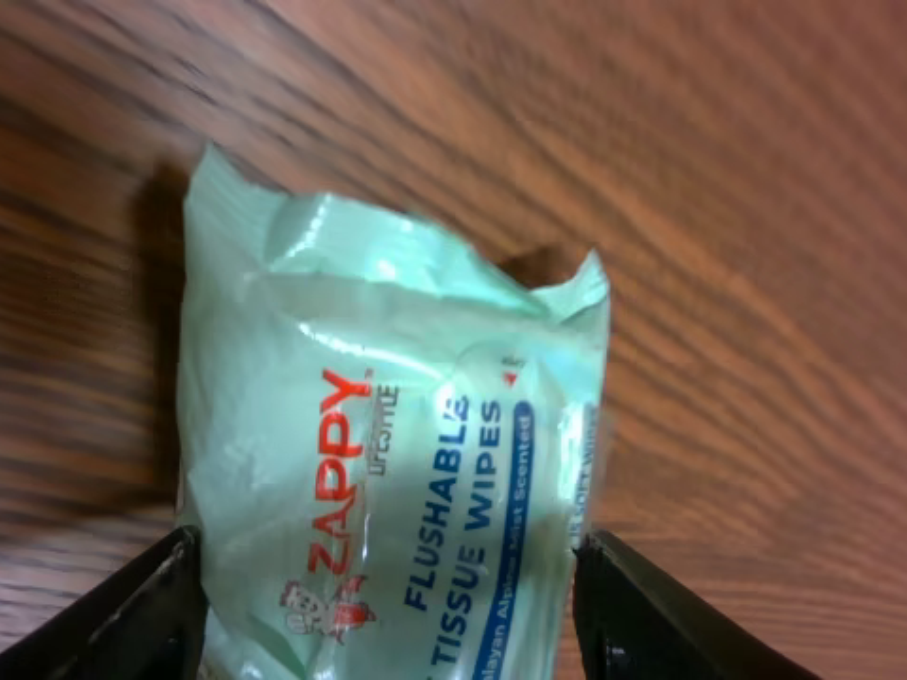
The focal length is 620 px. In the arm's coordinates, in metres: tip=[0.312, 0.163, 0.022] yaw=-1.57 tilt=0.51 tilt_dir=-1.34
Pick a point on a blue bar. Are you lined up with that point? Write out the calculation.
Blue bar: at (494, 650)
Going straight down, the gripper lands at: (388, 562)
Error right in the image ≈ 0.008 m
Error up in the image ≈ -0.006 m
Image right, in the arm's axes = (cos(yaw), sin(yaw)) = (cos(-1.57), sin(-1.57)) = (0.001, -1.000)
Image up, in the arm's axes = (-sin(yaw), cos(yaw)) = (1.000, 0.001)
Move = error right * image right + error up * image up = 0.008 * (0.001, -1.000) + (-0.006) * (1.000, 0.001) = (-0.006, -0.008) m
New position = tip + move = (0.312, 0.163) + (-0.006, -0.008) = (0.306, 0.155) m
Length of the move = sqrt((-0.006)^2 + (-0.008)^2) = 0.010 m
Lined up (within 0.02 m)? 0.010 < 0.02, so yes
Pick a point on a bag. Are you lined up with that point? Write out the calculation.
Bag: at (388, 393)
Going straight down, the gripper lands at: (388, 562)
Error right in the image ≈ -0.002 m
Error up in the image ≈ 0.030 m
Image right, in the arm's axes = (cos(yaw), sin(yaw)) = (cos(-1.57), sin(-1.57)) = (0.001, -1.000)
Image up, in the arm's axes = (-sin(yaw), cos(yaw)) = (1.000, 0.001)
Move = error right * image right + error up * image up = -0.002 * (0.001, -1.000) + 0.030 * (1.000, 0.001) = (0.030, 0.002) m
New position = tip + move = (0.312, 0.163) + (0.030, 0.002) = (0.342, 0.165) m
Length of the move = sqrt(0.030^2 + 0.002^2) = 0.030 m
Lined up (within 0.02 m)? 0.030 >= 0.02, so no
